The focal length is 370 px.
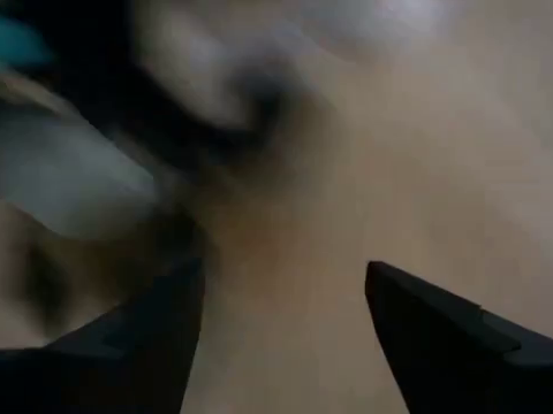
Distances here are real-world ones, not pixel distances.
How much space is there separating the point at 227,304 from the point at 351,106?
159 millimetres

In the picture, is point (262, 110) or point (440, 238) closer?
point (262, 110)

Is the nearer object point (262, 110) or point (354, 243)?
point (262, 110)

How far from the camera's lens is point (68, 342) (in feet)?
0.189

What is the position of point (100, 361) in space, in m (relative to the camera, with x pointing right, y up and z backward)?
(-0.023, -0.020, -0.047)

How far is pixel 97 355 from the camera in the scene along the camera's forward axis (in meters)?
0.053

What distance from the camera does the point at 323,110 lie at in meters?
0.254

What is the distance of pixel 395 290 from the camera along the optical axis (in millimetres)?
89

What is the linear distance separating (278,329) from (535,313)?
0.104 meters

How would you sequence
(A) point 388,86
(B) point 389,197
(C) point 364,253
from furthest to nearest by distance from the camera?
(A) point 388,86
(B) point 389,197
(C) point 364,253

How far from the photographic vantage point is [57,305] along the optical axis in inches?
6.86

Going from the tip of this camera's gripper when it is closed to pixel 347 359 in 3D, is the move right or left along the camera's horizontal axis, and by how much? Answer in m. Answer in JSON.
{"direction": "right", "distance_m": 0.026}

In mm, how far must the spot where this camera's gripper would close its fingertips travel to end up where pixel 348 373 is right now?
64

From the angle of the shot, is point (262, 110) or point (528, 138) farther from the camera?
point (528, 138)

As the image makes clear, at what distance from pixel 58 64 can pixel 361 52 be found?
8.92 inches

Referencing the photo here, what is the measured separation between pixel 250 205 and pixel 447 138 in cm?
12.3

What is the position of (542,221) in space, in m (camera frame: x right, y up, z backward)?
(0.125, -0.007, -0.185)

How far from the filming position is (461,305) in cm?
7.8

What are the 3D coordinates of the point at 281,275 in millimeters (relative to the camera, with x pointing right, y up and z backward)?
(2, -32, -176)

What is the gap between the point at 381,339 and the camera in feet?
0.319

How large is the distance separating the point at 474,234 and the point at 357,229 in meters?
0.053

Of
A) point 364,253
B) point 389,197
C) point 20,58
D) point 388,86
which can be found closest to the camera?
point 20,58

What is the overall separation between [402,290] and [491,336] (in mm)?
23

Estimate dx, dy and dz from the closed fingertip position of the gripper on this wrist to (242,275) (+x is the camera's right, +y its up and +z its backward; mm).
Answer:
(-19, -14, -68)

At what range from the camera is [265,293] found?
0.560ft

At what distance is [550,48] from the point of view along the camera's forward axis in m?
0.276

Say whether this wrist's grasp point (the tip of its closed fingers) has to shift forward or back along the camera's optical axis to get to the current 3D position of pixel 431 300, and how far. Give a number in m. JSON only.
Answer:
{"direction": "back", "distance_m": 0.030}
